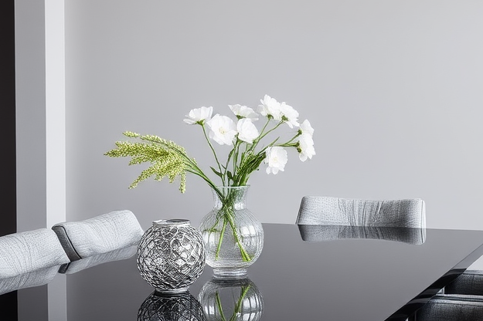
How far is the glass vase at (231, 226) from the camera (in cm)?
272.3
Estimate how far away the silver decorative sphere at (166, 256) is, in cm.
249.8
